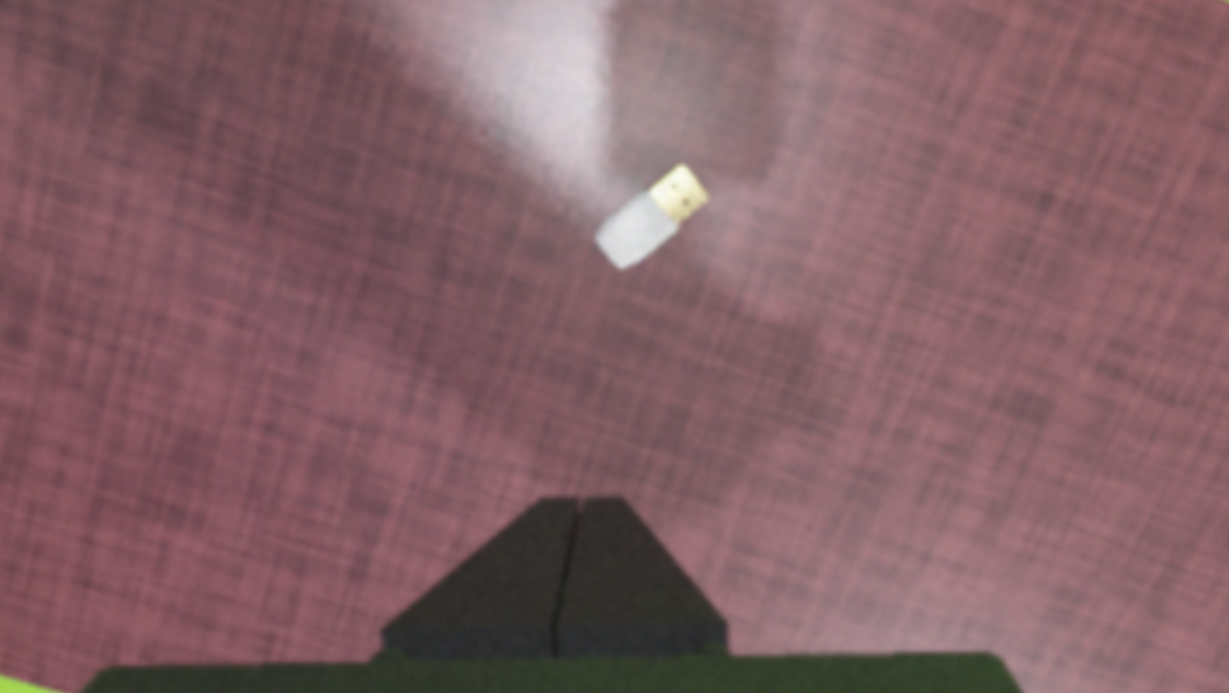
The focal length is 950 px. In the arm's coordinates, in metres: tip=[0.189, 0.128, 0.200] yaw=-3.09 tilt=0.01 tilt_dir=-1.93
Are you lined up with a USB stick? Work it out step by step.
USB stick: at (649, 217)
Spot straight below the gripper: (602, 328)
Gap right in the picture ≈ 0.014 m
Gap up in the picture ≈ 0.033 m
Picture right, in the arm's axes = (cos(yaw), sin(yaw)) = (cos(-3.09), sin(-3.09)) = (-0.999, -0.052)
Picture up, in the arm's axes = (-sin(yaw), cos(yaw)) = (0.052, -0.999)
Move = gap right * picture right + gap up * picture up = 0.014 * (-0.999, -0.052) + 0.033 * (0.052, -0.999) = (-0.012, -0.034) m
New position = tip + move = (0.189, 0.128) + (-0.012, -0.034) = (0.177, 0.094) m
Length of the move = sqrt((-0.012)^2 + (-0.034)^2) = 0.036 m
Lined up (within 0.02 m)? 0.036 >= 0.02, so no
